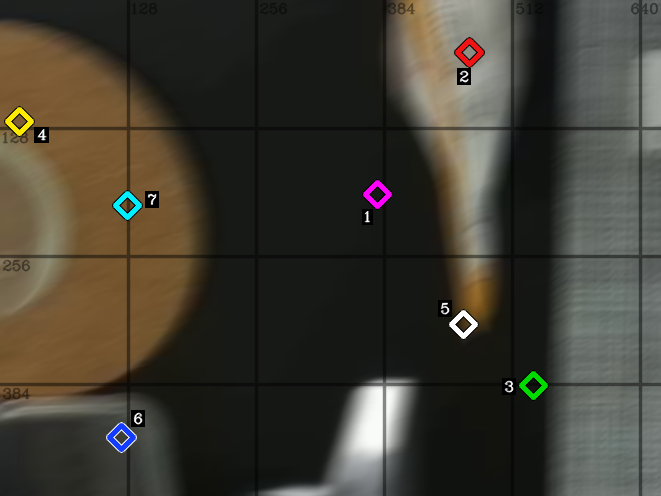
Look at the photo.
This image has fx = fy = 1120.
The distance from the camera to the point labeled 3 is 21.5 inches.
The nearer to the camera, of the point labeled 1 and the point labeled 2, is the point labeled 2.
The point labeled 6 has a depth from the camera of 23.0 inches.
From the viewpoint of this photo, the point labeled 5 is 21.4 inches away.
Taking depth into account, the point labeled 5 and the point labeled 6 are 7.2 inches apart.
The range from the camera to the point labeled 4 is 21.5 inches.
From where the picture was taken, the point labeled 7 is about 21.6 inches away.
